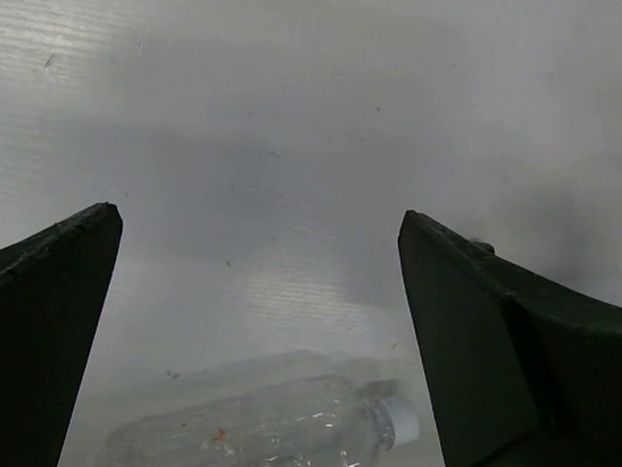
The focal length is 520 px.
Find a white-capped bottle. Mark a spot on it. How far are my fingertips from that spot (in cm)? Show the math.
Where the fingertips would meet: pixel (257, 217), depth ≈ 14.9 cm
White-capped bottle: pixel (314, 425), depth ≈ 37.9 cm
Forward = object depth - fingertip depth = 37.9 - 14.9 = 23.0 cm
Right of the fingertips ≈ 3.3 cm
Down from the fingertips ≈ 17.8 cm
Straight-line distance = sqrt(forward^2 + right^2 + down^2) = sqrt(23.0^2 + 3.3^2 + 17.8^2) = 29.3 cm
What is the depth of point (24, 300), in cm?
9.6
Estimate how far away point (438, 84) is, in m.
0.357
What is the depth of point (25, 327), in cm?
9.7
